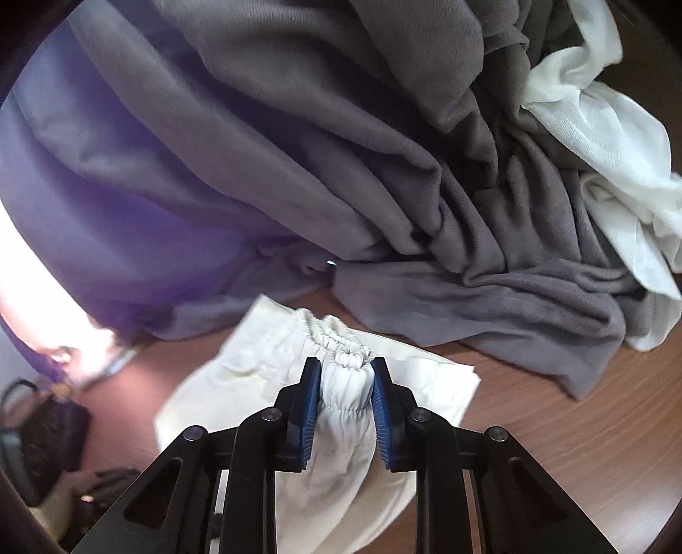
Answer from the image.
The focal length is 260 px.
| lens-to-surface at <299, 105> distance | 10 centimeters |
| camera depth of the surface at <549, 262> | 12 centimeters |
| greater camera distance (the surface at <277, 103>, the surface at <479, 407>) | The surface at <479, 407> |
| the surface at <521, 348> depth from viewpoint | 12 centimeters |
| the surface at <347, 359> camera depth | 14 centimeters |
